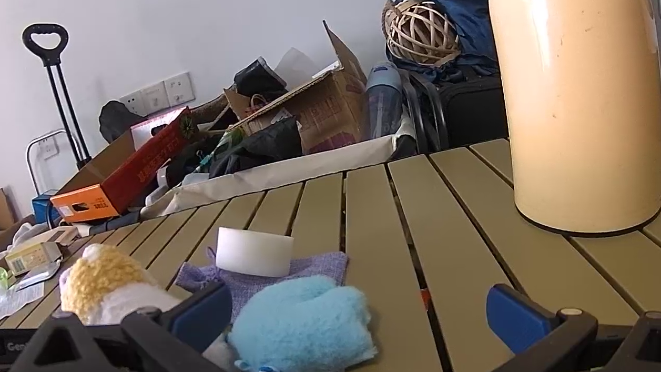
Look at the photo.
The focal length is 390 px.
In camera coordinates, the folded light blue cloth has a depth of 0.199 meters.
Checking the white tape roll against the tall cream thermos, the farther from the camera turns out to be the white tape roll.
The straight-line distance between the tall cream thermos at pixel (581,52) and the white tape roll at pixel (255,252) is 0.266 meters.
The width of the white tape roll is 0.032 meters.
